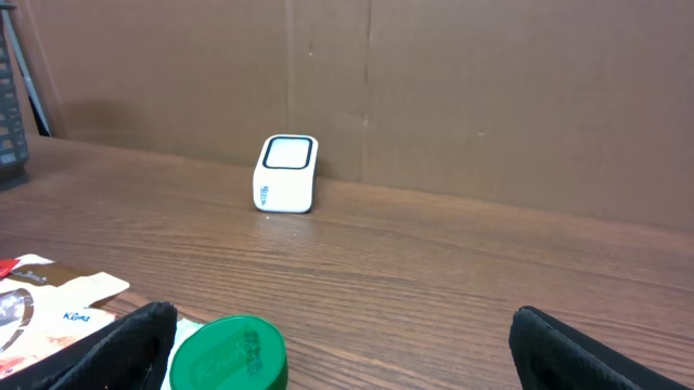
For the gripper to distance itself from the jar lid, does it need to move left or right?
a. left b. right
Answer:
b
Is the scanner supposed to come closer to the camera or go farther from the camera to get to the jar lid?
a. closer b. farther
Answer:
a
Would the scanner need to move right or left in this photo to end up aligned with the gripper?
a. left b. right
Answer:
b
With the jar lid as the fixed target, is the scanner moved down or up in the image?
a. up b. down
Answer:
b
